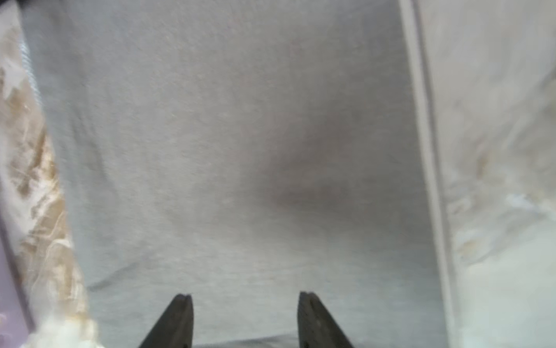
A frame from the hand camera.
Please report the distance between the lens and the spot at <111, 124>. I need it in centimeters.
15.6 cm
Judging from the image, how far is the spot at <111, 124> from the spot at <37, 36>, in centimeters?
7.8 cm
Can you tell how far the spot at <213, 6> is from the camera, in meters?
0.136 m
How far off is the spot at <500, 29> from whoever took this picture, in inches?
5.0 in
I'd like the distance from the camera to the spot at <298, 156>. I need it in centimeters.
14.8 cm
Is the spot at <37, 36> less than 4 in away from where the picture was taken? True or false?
False
